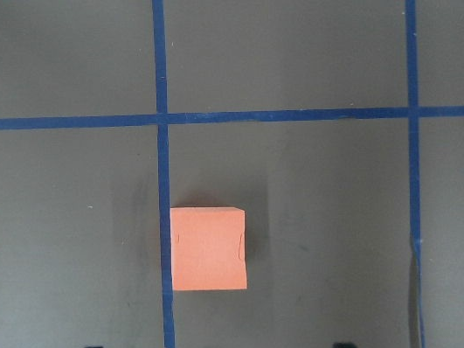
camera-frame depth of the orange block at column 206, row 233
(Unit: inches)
Roughly 12.6 inches
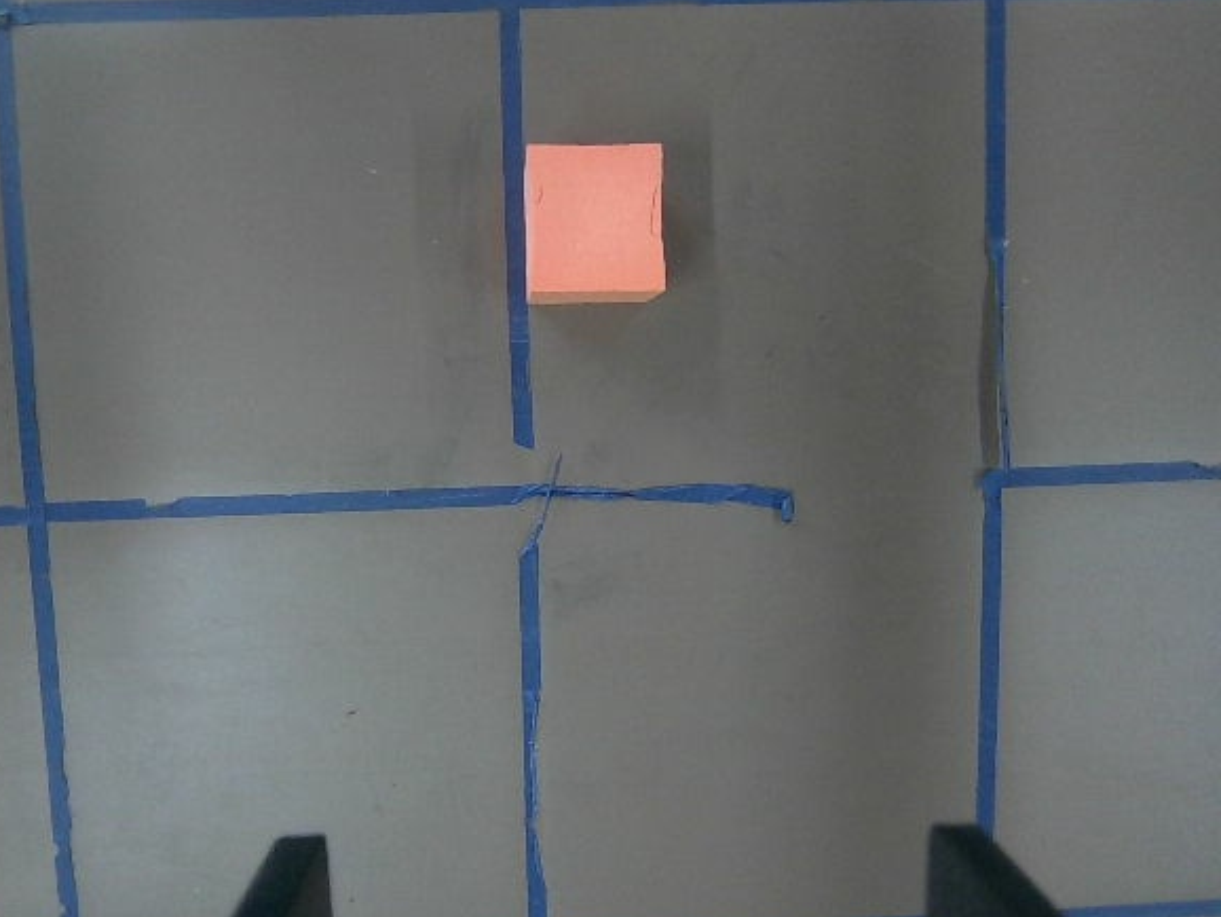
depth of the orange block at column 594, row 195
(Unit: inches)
Roughly 16.7 inches
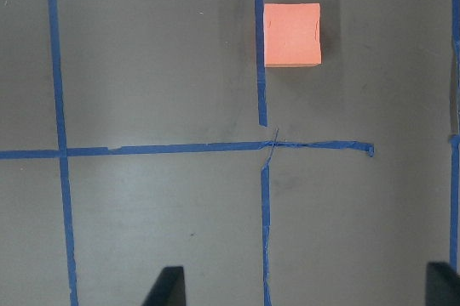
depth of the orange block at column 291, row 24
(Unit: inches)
Roughly 16.5 inches
